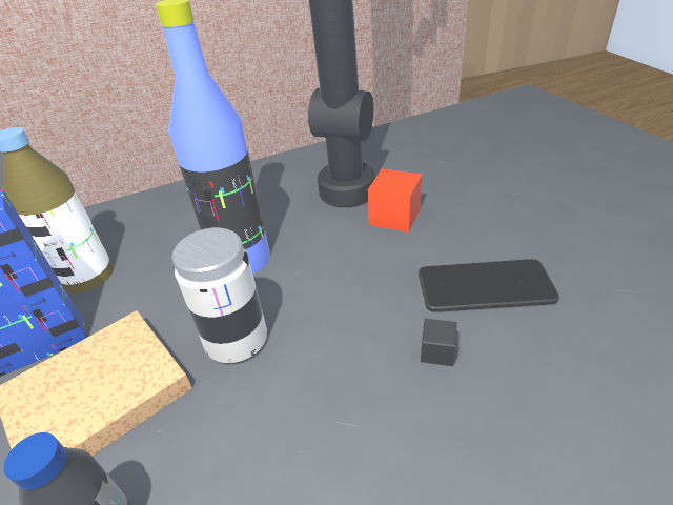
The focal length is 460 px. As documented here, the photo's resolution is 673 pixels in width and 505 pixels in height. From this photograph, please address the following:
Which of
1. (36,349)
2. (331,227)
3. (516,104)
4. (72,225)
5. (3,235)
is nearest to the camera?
(3,235)

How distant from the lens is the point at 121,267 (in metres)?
0.610

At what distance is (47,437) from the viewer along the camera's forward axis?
11.46 inches

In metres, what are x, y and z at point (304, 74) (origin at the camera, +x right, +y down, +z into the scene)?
(-0.070, -0.391, 1.018)

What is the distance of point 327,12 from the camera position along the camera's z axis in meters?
0.520

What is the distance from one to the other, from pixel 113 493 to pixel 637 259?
58.3 cm

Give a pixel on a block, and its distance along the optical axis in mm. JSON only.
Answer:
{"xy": [394, 200], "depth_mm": 599}

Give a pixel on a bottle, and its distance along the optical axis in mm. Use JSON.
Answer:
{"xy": [210, 140], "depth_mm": 462}

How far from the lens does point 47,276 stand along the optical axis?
458 millimetres

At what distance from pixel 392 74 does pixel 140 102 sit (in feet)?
1.878

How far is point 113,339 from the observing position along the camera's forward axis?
1.576ft

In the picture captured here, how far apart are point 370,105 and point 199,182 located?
265mm

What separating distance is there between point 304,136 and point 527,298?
739mm

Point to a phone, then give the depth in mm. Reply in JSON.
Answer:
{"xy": [486, 285], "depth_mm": 523}

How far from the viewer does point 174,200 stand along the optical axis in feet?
2.397

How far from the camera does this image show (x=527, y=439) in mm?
391

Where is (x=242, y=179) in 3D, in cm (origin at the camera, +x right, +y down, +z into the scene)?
(-10.3, -8.0, 50.7)

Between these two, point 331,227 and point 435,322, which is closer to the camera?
point 435,322

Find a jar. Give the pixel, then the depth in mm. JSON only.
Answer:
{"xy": [220, 294], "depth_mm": 410}

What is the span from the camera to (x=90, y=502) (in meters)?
0.304
